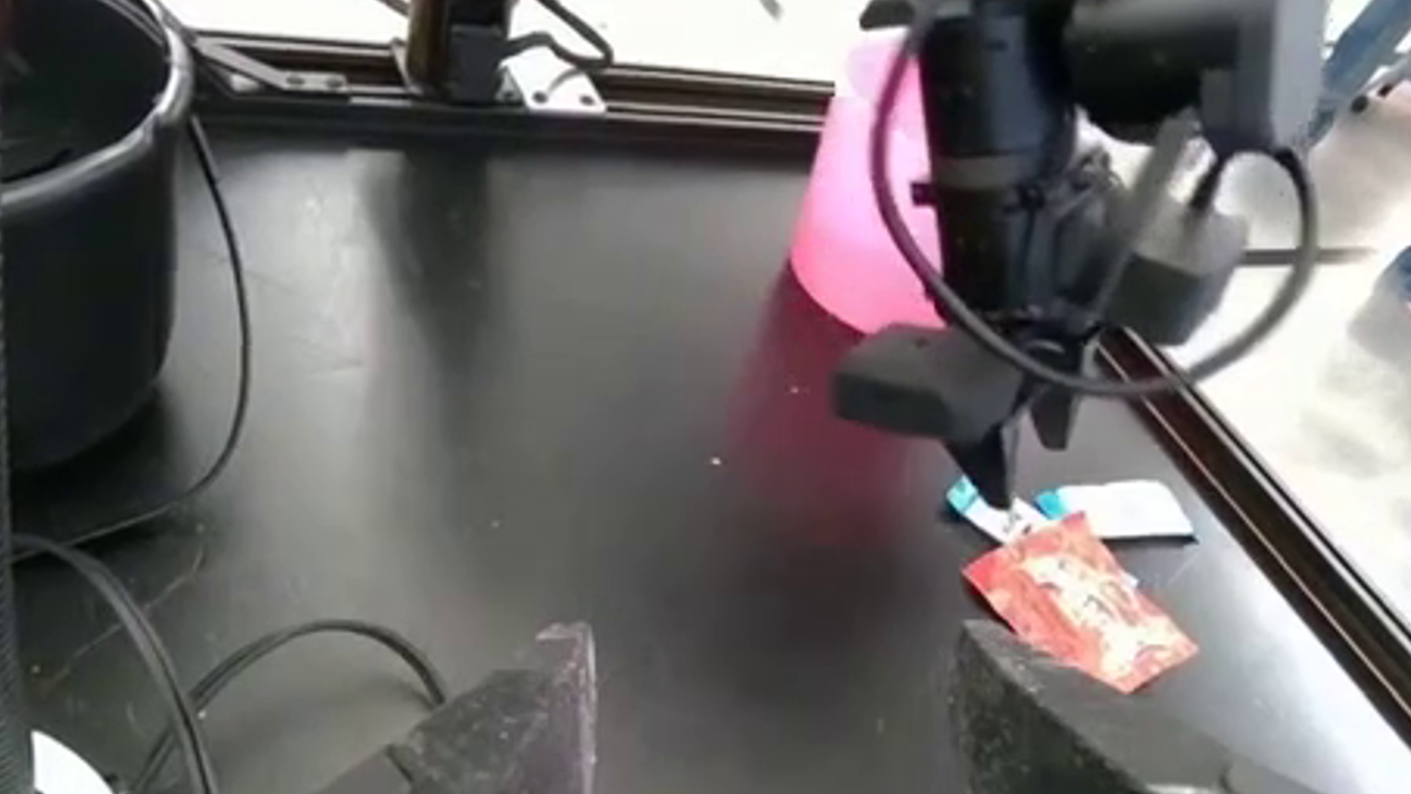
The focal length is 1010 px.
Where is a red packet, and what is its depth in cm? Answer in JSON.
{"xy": [1048, 580], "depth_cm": 46.4}
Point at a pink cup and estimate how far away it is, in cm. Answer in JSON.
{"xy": [848, 263], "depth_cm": 54.4}
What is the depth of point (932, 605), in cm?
45.0
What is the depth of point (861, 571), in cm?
45.2
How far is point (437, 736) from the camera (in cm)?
7.7
